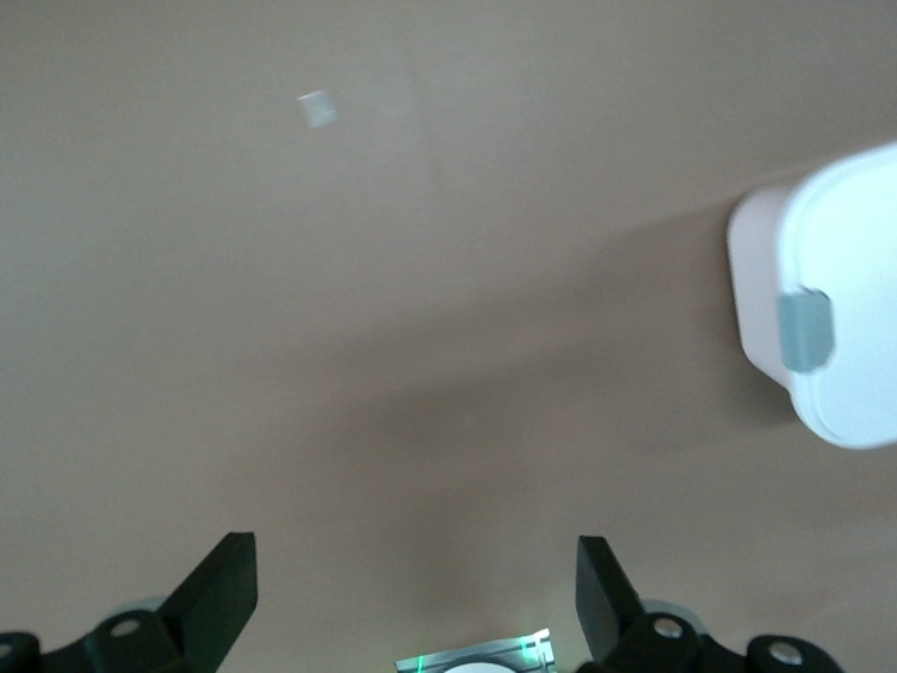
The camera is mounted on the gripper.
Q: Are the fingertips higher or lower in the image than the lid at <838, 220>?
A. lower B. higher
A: A.
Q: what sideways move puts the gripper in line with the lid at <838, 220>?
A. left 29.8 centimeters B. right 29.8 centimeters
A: B.
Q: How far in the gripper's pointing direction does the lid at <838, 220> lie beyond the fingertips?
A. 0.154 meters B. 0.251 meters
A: B.
